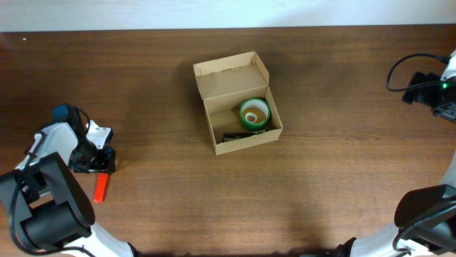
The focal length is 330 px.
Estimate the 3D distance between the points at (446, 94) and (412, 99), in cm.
7.8
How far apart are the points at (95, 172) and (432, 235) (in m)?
0.730
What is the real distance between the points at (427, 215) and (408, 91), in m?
0.318
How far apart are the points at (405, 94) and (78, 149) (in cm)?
72.0
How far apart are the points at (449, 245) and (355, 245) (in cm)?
22.6
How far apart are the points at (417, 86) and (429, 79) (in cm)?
2.7
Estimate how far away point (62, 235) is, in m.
0.483
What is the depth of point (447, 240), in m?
0.469
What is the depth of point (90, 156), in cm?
78.0
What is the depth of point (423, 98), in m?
0.652
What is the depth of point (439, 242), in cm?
47.6
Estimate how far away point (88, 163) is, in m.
0.797
